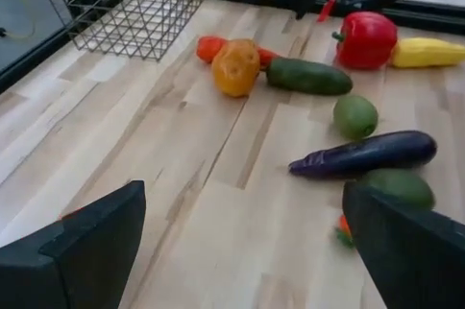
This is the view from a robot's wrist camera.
Imagine looking back at the camera from the far side of the scene. Would the orange tomato at (x=235, y=67) be on your left or right compared to the green cucumber at (x=312, y=78)?
right
Suppose the image is rotated so its right edge becomes the top edge. Would the orange tomato at (x=235, y=67) be above or below the green cucumber at (x=312, y=78)?
below
